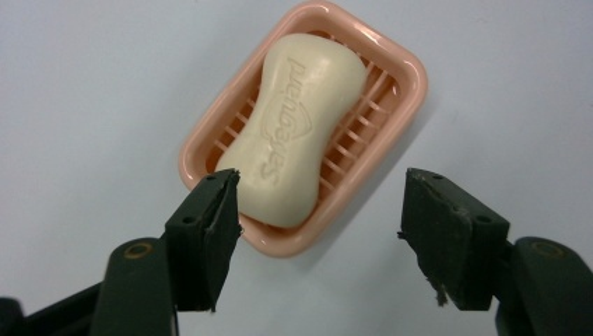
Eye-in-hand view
Taking depth into account, the spot at (137, 203) and the pink ribbed plastic soap dish near (402, 105) are 17cm apart.
The estimated distance from the spot at (413, 273) to the spot at (553, 212) is 8cm.
Of the spot at (494, 104) and the spot at (137, 203), the shallower in depth is the spot at (494, 104).
The segment joining the spot at (494, 104) and the spot at (530, 84) has a length of 2cm.
From the viewpoint of this photo, the pink ribbed plastic soap dish near (402, 105) is 15cm away.
The distance between the camera and the spot at (413, 273) comes out to 17cm.
Going straight from the spot at (358, 112) to the spot at (519, 111) covers 9cm.
